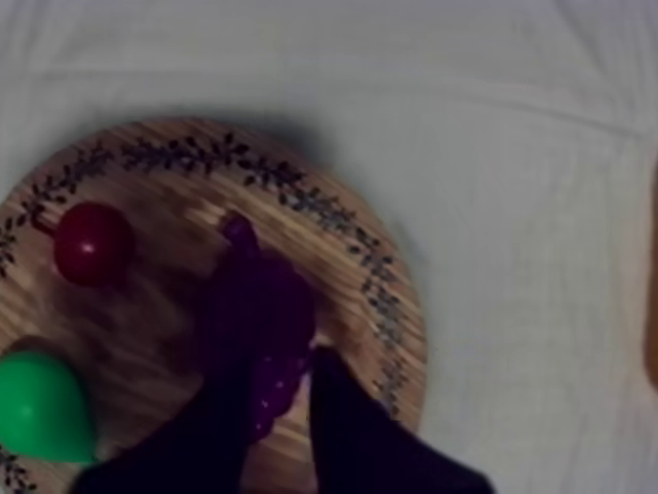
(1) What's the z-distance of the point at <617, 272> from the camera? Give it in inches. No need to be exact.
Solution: 13 in
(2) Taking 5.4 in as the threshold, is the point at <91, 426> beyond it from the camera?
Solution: Yes
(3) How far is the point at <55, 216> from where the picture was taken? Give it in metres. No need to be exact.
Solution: 0.28 m
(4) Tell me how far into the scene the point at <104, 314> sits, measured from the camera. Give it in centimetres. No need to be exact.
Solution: 29 cm
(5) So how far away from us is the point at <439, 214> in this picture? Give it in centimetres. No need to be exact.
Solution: 32 cm
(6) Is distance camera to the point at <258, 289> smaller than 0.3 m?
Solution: Yes
